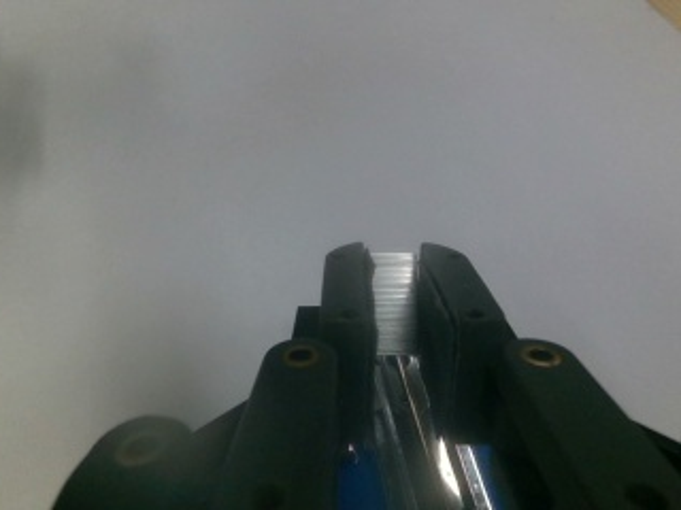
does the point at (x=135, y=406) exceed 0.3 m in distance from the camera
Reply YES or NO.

NO

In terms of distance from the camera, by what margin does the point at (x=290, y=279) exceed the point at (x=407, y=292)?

It's 0.076 m deeper.

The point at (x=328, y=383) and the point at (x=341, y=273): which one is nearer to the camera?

The point at (x=328, y=383), it seems.

